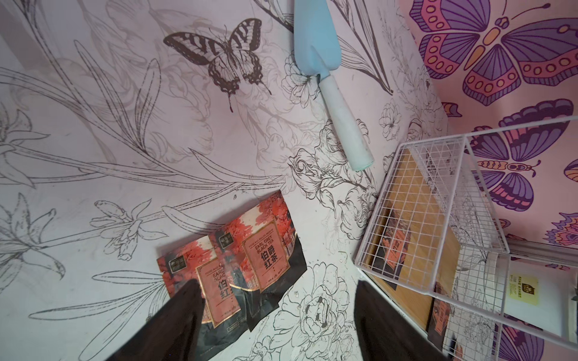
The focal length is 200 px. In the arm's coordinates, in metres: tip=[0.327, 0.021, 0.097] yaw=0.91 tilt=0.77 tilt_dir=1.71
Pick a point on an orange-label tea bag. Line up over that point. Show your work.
Orange-label tea bag: at (263, 245)
Spot straight below the gripper: (224, 250)
Error right in the picture ≈ 0.035 m
Error up in the picture ≈ -0.001 m
Picture right, in the arm's axes = (cos(yaw), sin(yaw)) = (cos(0.91), sin(0.91)) = (0.614, 0.790)
Picture up, in the arm's axes = (-sin(yaw), cos(yaw)) = (-0.790, 0.614)
Move = error right * picture right + error up * picture up = 0.035 * (0.614, 0.790) + (-0.001) * (-0.790, 0.614) = (0.022, 0.027) m
New position = tip + move = (0.327, 0.021) + (0.022, 0.027) = (0.349, 0.048) m
Distance to move = sqrt(0.022^2 + 0.027^2) = 0.035 m
Already lined up (within 0.02 m)? 0.035 >= 0.02, so no
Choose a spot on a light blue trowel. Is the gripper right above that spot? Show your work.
Light blue trowel: at (318, 50)
Spot straight below the gripper: (224, 250)
Error right in the picture ≈ 0.103 m
Error up in the picture ≈ 0.189 m
Picture right, in the arm's axes = (cos(yaw), sin(yaw)) = (cos(0.91), sin(0.91)) = (0.614, 0.790)
Picture up, in the arm's axes = (-sin(yaw), cos(yaw)) = (-0.790, 0.614)
Move = error right * picture right + error up * picture up = 0.103 * (0.614, 0.790) + 0.189 * (-0.790, 0.614) = (-0.086, 0.197) m
New position = tip + move = (0.327, 0.021) + (-0.086, 0.197) = (0.241, 0.218) m
Distance to move = sqrt((-0.086)^2 + 0.197^2) = 0.215 m
Lined up (within 0.02 m)? 0.215 >= 0.02, so no
